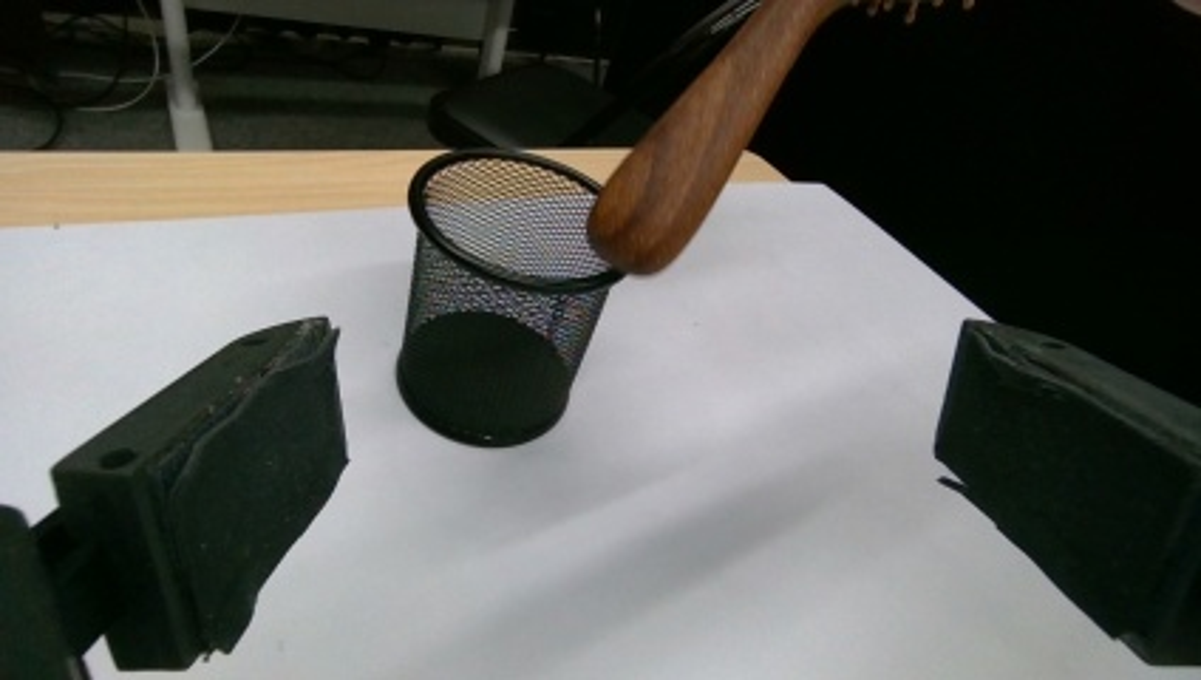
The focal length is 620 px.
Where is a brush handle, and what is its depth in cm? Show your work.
Pixel: (664, 185)
Edge pixels: (680, 98), (747, 146)
Size in the image = √((747 − 680)² + (146 − 98)²) = 82 px
Actual size ≈ 2.4 cm
Distance from the camera = focal length × actual size ÷ size in the image = 620 × 2.4 ÷ 82 = 18.1 cm
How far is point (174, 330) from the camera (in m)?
0.266
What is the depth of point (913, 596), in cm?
28.6
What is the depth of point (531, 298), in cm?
21.4
